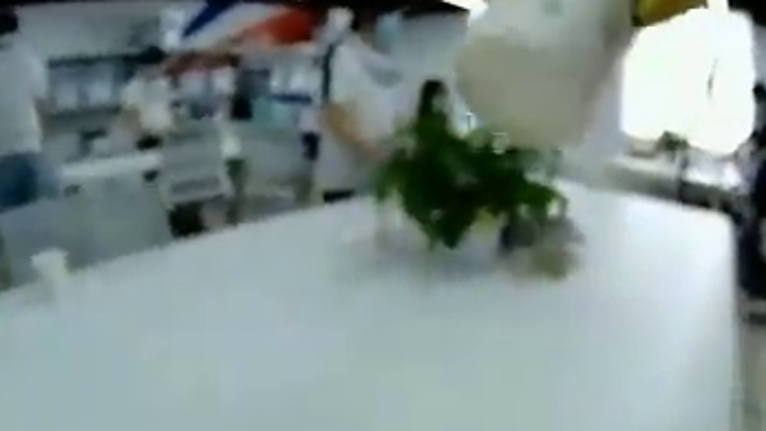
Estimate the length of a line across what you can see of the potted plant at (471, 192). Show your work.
True size ≈ 35.4 cm
Edge pixels: (390, 155), (545, 227)
Size in the image = √((545 − 390)² + (227 − 155)²) = 171 px
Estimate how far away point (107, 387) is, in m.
0.558
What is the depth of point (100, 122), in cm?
433.9
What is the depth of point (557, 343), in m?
0.652
